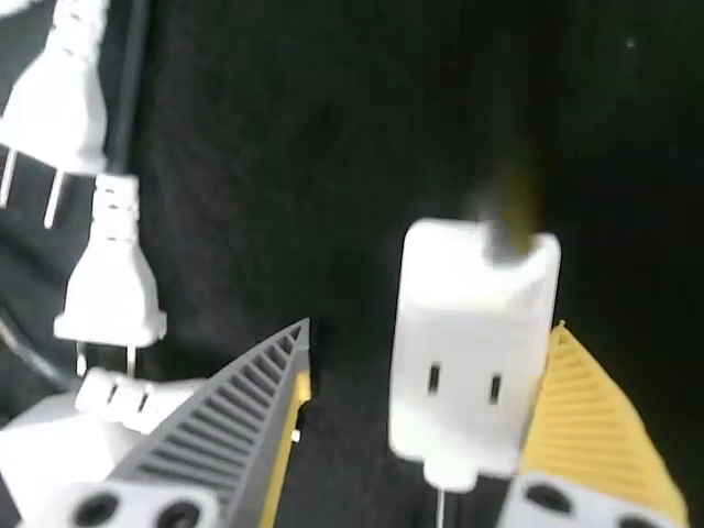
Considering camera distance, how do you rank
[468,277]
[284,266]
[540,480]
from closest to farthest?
[540,480], [468,277], [284,266]

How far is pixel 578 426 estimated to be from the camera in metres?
0.089

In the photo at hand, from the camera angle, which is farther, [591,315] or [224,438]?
[591,315]

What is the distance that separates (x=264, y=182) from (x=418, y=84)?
1.65 inches

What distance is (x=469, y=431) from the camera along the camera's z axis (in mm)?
107

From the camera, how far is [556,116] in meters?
0.109

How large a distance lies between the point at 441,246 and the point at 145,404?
0.078 m

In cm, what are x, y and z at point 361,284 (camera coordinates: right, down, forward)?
(0.5, 0.7, 12.2)

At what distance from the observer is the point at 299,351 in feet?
0.363

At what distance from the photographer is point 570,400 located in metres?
0.094

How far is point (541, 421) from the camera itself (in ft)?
0.302

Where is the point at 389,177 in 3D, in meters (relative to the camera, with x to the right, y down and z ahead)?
(0.011, -0.019, 0.117)

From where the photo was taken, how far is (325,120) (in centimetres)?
11.6

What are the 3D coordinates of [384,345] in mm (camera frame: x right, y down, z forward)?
(11, 22, 125)

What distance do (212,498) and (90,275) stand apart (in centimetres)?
6.7

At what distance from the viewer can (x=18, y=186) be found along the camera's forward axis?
12.8 cm

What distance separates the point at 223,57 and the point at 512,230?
0.076 meters

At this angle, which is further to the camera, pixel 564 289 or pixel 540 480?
pixel 564 289

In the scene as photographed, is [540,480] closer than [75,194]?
Yes

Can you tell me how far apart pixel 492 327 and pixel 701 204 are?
54mm

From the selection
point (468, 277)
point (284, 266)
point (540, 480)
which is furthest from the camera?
point (284, 266)

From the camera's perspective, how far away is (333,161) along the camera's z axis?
117 mm

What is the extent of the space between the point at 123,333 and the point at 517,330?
3.50 inches
